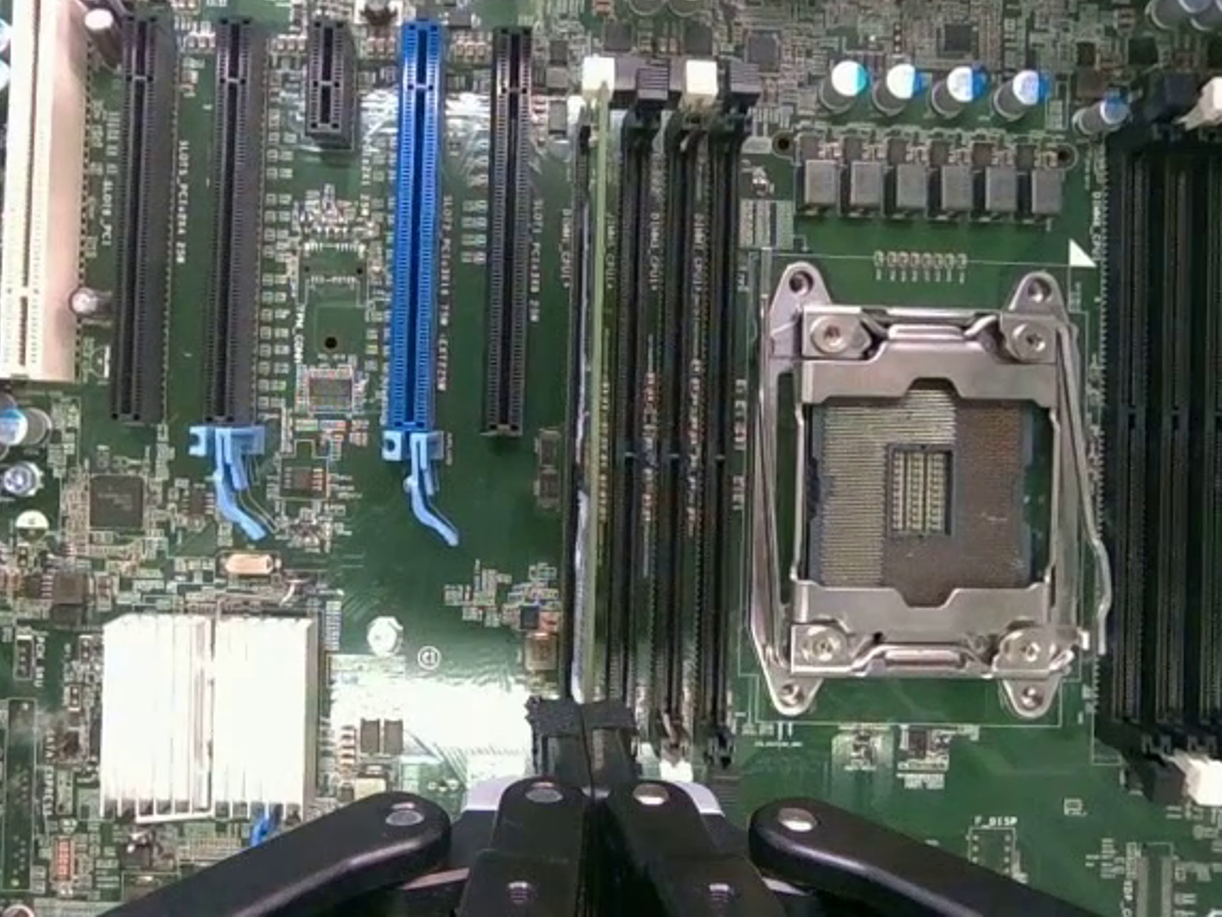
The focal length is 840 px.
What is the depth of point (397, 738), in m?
0.19
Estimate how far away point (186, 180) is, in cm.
19.2
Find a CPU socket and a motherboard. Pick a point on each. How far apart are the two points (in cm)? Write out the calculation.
CPU socket: pixel (926, 534), depth ≈ 19.3 cm
Motherboard: pixel (457, 308), depth ≈ 19.4 cm
Gap in the image plane ≈ 12.0 cm
Depth gap = 19.4 - 19.3 = 0.1 cm
Total distance = √(gap in the image plane² + depth gap²) = √(12.0² + 0.1²) = 12.0 cm
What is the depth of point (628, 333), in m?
0.19
